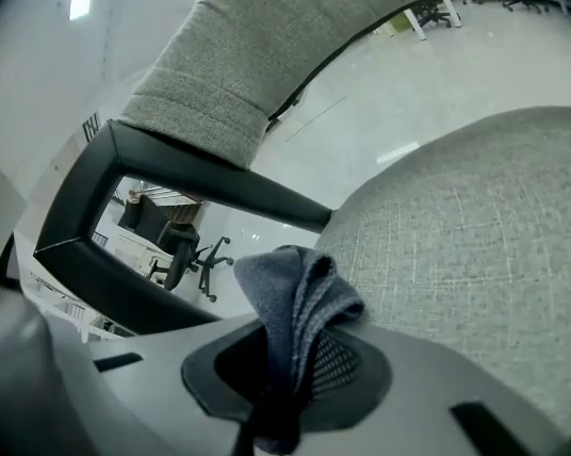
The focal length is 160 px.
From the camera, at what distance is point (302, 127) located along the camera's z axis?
171.9 centimetres

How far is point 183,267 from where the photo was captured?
47.37 inches

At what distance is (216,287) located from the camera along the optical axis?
1.460 meters

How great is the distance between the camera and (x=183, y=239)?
1280 mm

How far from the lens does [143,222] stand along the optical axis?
1.283 m

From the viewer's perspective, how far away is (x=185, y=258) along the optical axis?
1206mm

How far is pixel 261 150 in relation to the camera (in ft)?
8.405

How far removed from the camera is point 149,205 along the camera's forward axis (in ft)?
4.135

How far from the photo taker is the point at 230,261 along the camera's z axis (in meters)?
1.370
